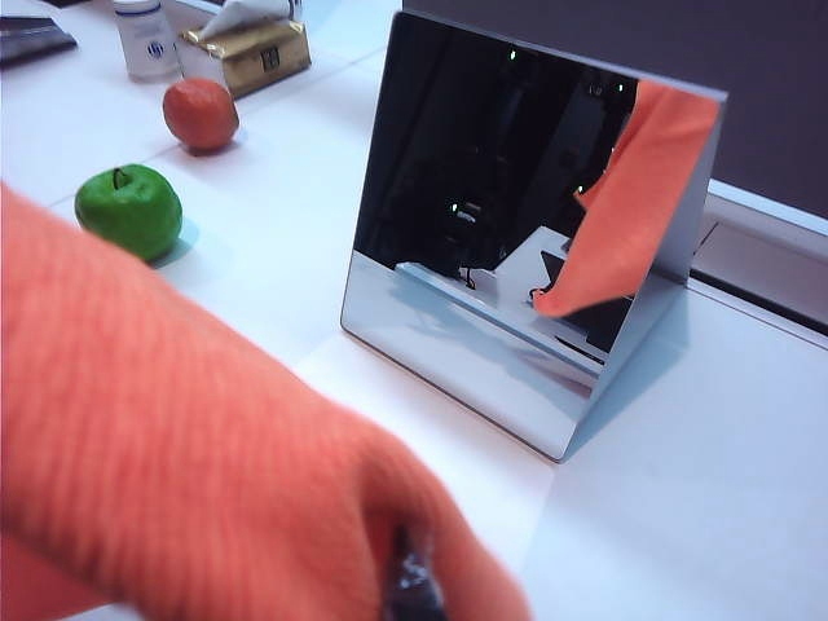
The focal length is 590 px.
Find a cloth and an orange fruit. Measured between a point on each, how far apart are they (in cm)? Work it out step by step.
Cloth: at (630, 206), depth ≈ 29.9 cm
Orange fruit: at (199, 109), depth ≈ 59.9 cm
Offset across the image ≈ 36.3 cm
Depth offset = 59.9 - 29.9 = 30.0 cm
Total distance = √(offset across the image² + depth offset²) = √(36.3² + 30.0²) = 47.1 cm
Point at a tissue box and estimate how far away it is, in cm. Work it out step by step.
Location: (251, 57)
Edges: (183, 67), (308, 53)
Apparent size = √((308 - 183)² + (67 - 53)²) = 126 px
Actual size ≈ 15.8 cm
Distance from the camera = focal length · actual size / apparent size = 590 · 15.8 / 126 = 74.0 cm
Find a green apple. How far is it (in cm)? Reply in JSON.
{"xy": [127, 206], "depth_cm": 46.7}
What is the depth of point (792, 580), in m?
0.327
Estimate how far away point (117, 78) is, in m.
0.772
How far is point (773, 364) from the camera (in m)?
0.439
